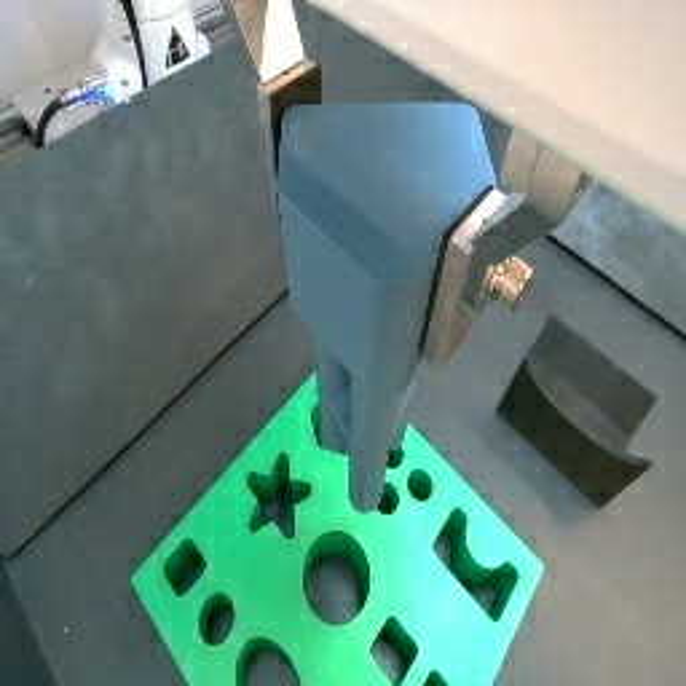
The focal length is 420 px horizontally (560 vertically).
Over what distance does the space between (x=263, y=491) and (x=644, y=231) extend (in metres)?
0.49

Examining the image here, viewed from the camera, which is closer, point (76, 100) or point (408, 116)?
point (408, 116)

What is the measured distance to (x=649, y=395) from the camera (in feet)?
1.37

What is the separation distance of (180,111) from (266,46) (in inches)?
11.17

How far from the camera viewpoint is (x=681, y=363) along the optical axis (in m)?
0.49

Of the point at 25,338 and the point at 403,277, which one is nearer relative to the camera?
the point at 403,277

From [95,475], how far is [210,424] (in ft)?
0.36

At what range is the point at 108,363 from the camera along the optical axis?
37.3cm

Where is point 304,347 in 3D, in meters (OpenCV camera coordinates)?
(-0.034, 0.001, 0.472)

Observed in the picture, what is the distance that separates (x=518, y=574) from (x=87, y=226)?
402 mm

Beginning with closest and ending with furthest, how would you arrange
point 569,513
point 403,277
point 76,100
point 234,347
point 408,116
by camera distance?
point 403,277
point 408,116
point 569,513
point 234,347
point 76,100

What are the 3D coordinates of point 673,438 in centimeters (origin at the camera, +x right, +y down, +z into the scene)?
(36.0, 7.3, 44.1)

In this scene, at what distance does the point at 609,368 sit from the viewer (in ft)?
1.43

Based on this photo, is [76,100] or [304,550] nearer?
[304,550]

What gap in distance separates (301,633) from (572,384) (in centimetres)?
34.7

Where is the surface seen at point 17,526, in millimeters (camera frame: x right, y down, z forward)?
(-270, 115, 353)

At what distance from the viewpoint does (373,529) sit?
0.34 metres

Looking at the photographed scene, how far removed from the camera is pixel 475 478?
0.41 metres

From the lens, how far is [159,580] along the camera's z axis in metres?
0.31

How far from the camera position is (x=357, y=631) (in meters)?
0.30

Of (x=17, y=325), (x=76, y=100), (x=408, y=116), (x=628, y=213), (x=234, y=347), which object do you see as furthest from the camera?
(x=76, y=100)

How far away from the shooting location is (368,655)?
0.30 metres

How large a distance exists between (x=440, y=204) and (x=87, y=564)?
38.1cm
